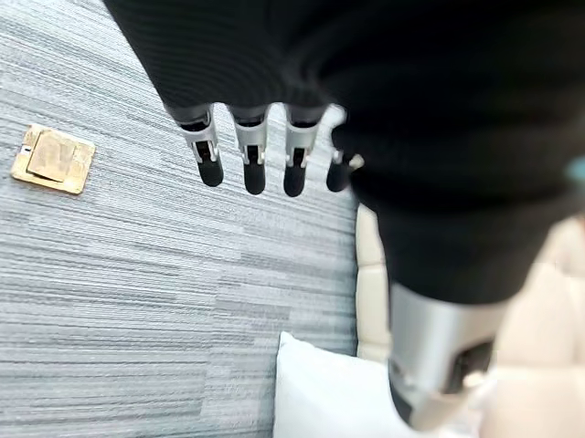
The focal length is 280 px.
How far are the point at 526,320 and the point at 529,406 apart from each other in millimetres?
132

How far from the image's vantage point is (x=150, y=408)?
18.46 inches

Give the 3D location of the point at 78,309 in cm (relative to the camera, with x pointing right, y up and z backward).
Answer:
(-33.3, -11.3, -43.4)

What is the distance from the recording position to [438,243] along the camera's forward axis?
6.3cm

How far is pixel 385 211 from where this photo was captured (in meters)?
0.068

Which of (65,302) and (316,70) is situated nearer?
(316,70)

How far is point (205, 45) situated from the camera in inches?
2.77

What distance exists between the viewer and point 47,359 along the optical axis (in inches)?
16.13

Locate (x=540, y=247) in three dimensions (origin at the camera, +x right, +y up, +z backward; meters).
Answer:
(0.053, -0.003, -0.063)

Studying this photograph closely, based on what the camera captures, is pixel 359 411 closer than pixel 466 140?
No

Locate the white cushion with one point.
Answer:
(320, 398)

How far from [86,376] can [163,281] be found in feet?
0.560

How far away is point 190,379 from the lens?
0.506 metres

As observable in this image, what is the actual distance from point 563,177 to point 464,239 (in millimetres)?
21

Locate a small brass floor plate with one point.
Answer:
[53,159]

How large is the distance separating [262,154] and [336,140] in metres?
0.099

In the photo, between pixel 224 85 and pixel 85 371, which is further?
pixel 85 371

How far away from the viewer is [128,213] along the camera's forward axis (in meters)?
0.486

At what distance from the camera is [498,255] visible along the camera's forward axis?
62 mm
